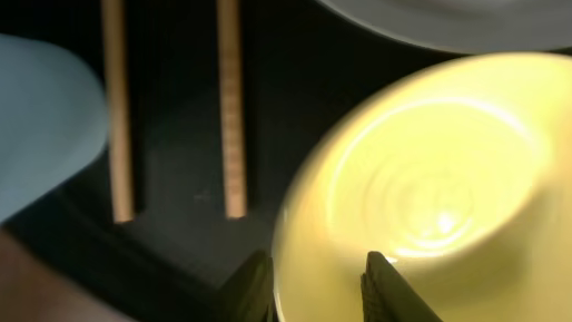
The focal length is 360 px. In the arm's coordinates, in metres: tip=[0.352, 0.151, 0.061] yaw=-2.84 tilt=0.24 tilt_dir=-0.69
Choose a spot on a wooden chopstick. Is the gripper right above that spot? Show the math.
Wooden chopstick: at (119, 104)
Where the gripper would land: (330, 205)
Gap right in the image ≈ -0.094 m
Gap up in the image ≈ 0.034 m
Image right, in the arm's axes = (cos(yaw), sin(yaw)) = (cos(-2.84), sin(-2.84)) = (-0.955, -0.297)
Image up, in the arm's axes = (-sin(yaw), cos(yaw)) = (0.297, -0.955)
Move = gap right × image right + gap up × image up = -0.094 × (-0.955, -0.297) + 0.034 × (0.297, -0.955) = (0.100, -0.005) m
New position = tip + move = (0.352, 0.151) + (0.100, -0.005) = (0.452, 0.146) m
Distance to move = √(0.100² + (-0.005)²) = 0.100 m
Lined up (within 0.02 m)? 0.100 ≥ 0.02, so no
